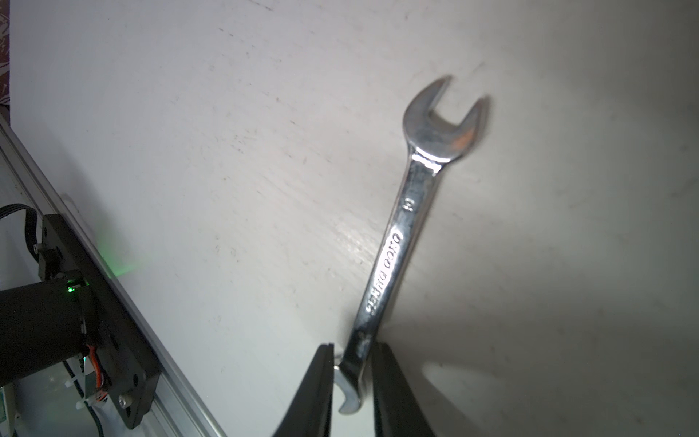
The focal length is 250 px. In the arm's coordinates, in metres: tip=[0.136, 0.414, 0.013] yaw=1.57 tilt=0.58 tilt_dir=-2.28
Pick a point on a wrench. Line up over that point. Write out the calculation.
Wrench: at (440, 141)
Spot straight below the gripper: (349, 357)
Gap right in the image: about 0.031 m
Gap up in the image: about 0.073 m
Image right, in the arm's axes = (cos(yaw), sin(yaw)) = (cos(1.57), sin(1.57)) = (0.001, 1.000)
Image up, in the arm's axes = (-sin(yaw), cos(yaw)) = (-1.000, 0.001)
Move = gap right * image right + gap up * image up = 0.031 * (0.001, 1.000) + 0.073 * (-1.000, 0.001) = (-0.073, 0.031) m
New position = tip + move = (0.136, 0.414) + (-0.073, 0.031) = (0.063, 0.445) m
Length of the move = sqrt((-0.073)^2 + 0.031^2) = 0.079 m
Lined up before moving (within 0.02 m)? 0.079 >= 0.02, so no
